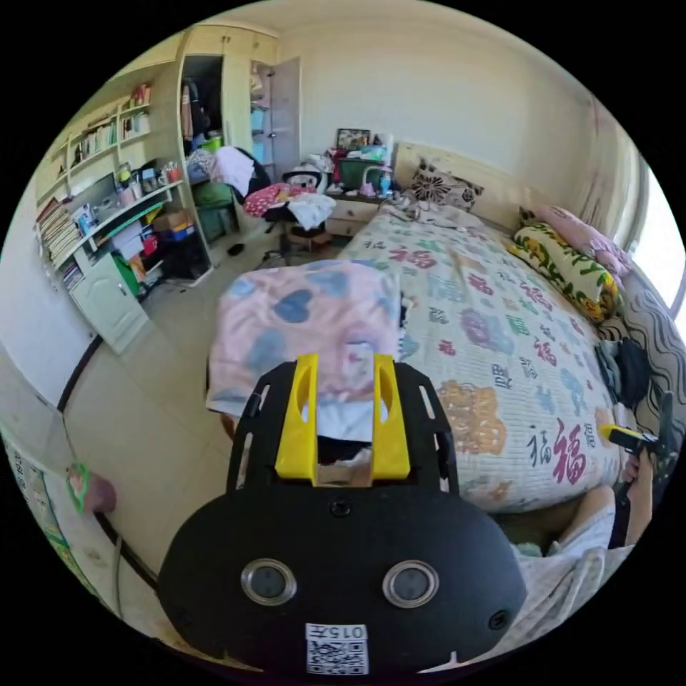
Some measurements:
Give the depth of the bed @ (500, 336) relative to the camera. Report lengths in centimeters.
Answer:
about 57.9 cm
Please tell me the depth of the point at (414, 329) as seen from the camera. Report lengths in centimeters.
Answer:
about 57.2 cm
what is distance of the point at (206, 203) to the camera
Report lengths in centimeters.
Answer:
about 144.1 cm
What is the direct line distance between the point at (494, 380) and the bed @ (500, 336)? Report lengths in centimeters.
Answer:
about 20.8 cm
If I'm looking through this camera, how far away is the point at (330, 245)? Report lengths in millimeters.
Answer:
about 1980 mm
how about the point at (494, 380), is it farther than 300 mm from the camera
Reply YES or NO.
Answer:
YES
